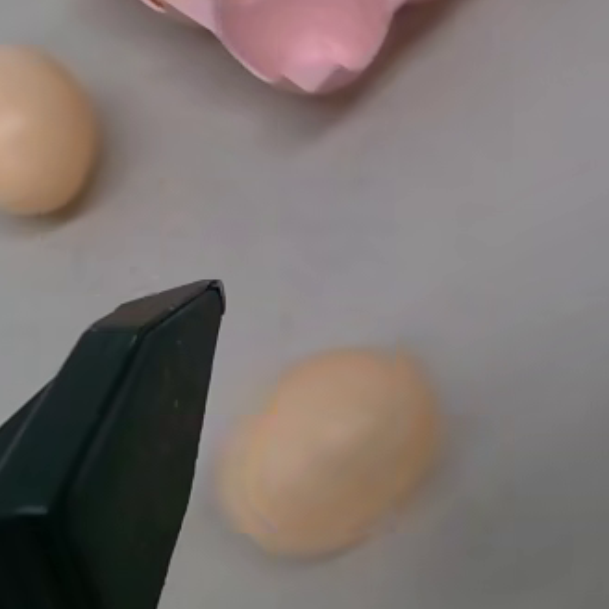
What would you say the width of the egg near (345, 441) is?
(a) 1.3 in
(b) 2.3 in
a
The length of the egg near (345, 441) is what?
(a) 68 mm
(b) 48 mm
b
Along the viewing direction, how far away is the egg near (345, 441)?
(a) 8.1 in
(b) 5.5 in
b
